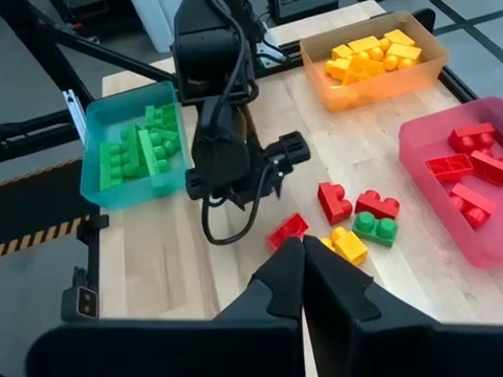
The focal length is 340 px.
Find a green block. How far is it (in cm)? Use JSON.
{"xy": [373, 229], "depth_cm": 50.7}
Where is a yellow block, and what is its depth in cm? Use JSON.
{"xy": [397, 37], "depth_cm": 73.5}
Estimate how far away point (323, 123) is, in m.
0.68
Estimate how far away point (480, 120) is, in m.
0.59
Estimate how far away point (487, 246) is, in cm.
48.8
